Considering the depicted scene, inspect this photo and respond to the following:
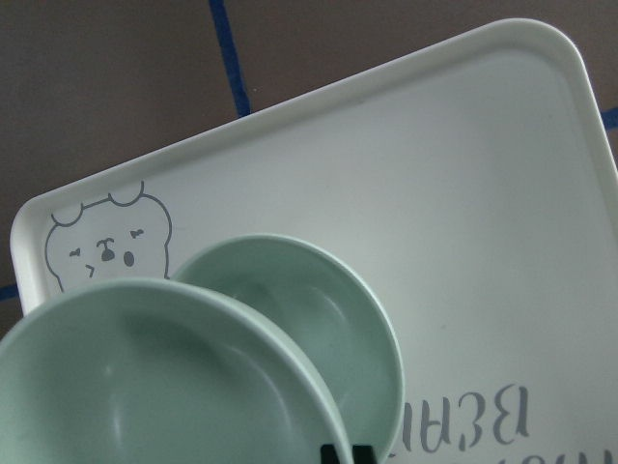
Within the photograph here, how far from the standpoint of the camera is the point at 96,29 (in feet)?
1.038

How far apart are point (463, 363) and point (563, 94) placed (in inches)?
5.78

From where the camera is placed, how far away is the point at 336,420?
178mm

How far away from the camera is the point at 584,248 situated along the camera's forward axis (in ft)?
0.721

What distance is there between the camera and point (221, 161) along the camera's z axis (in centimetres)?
28.4

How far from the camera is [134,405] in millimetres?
193

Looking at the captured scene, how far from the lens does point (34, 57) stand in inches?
13.18

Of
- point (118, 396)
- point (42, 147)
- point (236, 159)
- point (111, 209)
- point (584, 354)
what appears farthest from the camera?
point (42, 147)

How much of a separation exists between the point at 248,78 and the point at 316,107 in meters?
0.051

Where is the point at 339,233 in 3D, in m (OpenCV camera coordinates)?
(0.017, 0.002, 0.260)

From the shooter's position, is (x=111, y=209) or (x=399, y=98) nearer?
(x=399, y=98)

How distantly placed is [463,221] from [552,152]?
0.181ft

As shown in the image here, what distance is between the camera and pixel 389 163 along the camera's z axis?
25.0cm

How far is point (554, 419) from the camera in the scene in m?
0.225

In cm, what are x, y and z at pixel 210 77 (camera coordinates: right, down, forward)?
(-6.5, -9.8, 28.8)

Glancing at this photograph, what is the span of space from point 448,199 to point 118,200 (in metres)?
0.219

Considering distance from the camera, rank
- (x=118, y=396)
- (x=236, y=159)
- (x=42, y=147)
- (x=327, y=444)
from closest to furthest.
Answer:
(x=327, y=444) < (x=118, y=396) < (x=236, y=159) < (x=42, y=147)

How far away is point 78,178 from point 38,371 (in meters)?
0.180

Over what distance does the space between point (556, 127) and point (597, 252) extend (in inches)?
2.56

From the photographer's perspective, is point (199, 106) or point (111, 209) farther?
point (111, 209)

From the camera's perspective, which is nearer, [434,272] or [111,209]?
[434,272]

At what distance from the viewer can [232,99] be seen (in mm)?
283

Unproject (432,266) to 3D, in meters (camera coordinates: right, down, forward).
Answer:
(0.066, 0.020, 0.244)
